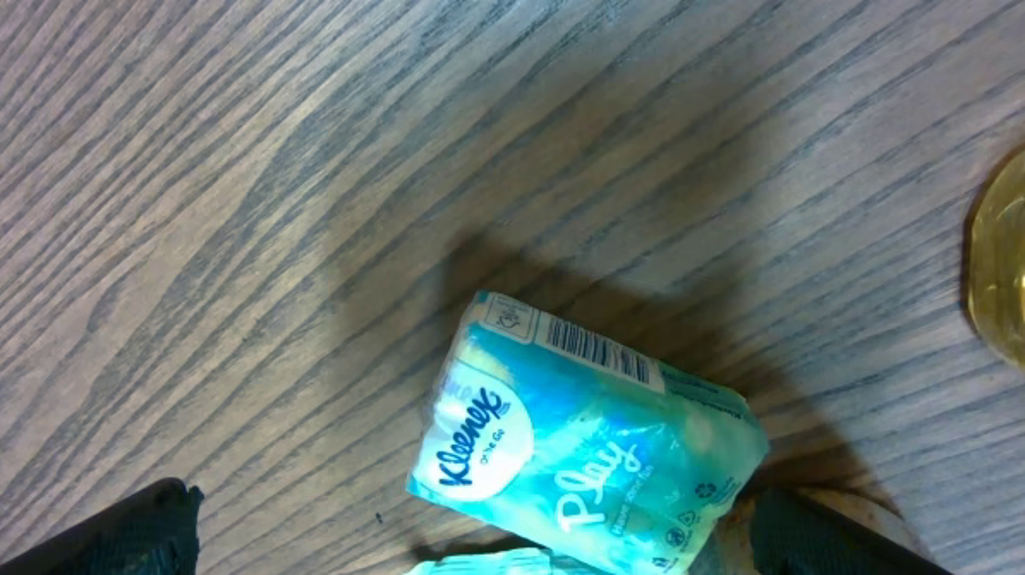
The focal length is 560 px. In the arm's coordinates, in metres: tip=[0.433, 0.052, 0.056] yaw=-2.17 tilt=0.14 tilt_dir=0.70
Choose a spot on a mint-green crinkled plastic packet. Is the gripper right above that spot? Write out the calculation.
Mint-green crinkled plastic packet: at (589, 448)
Where the gripper would land: (508, 403)
Gap right in the image ≈ 0.019 m
Gap up in the image ≈ -0.010 m
Image right, in the arm's axes = (cos(yaw), sin(yaw)) = (cos(-2.17), sin(-2.17)) = (-0.564, -0.826)
Image up, in the arm's axes = (-sin(yaw), cos(yaw)) = (0.826, -0.564)
Move = gap right · image right + gap up · image up = 0.019 · (-0.564, -0.826) + (-0.010) · (0.826, -0.564) = (-0.019, -0.010) m
New position = tip + move = (0.433, 0.052) + (-0.019, -0.010) = (0.414, 0.042) m
Length of the move = √((-0.019)² + (-0.010)²) = 0.021 m
Lined up (within 0.02 m)? 0.021 ≥ 0.02, so no
